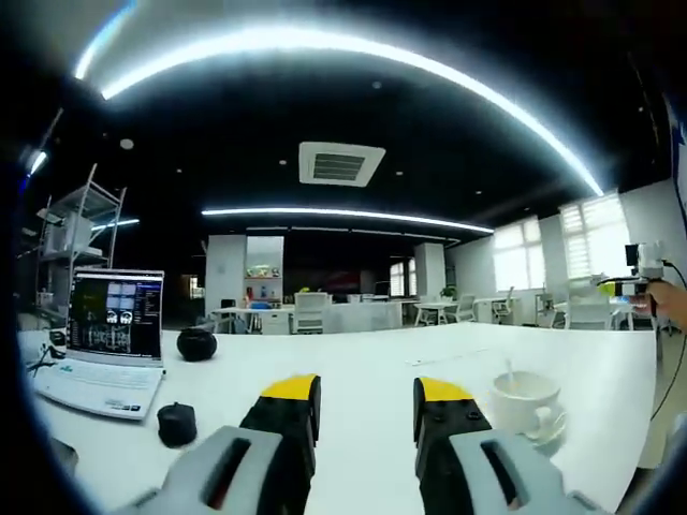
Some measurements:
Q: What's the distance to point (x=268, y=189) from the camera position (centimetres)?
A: 311.8 cm
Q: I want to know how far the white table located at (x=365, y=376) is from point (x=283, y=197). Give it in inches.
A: 138.4 in
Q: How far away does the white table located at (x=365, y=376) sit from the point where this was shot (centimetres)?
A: 50.5 cm
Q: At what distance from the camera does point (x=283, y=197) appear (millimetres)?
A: 3438 mm
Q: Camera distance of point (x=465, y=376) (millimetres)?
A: 441 mm
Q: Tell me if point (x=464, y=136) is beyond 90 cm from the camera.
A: yes
